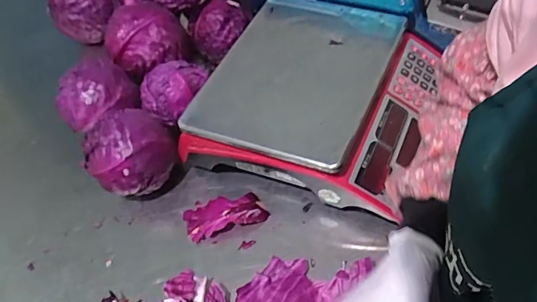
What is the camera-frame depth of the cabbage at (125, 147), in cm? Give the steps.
Edge pixels: (84, 152), (177, 152)
Actual span across the line of sight ~ 12.6 cm
Apparent span = 177 - 84 = 93 px
Focal length ~ 440 px
Distance from the camera = focal length * actual span / apparent span = 440 * 12.6 / 93 = 59.6 cm
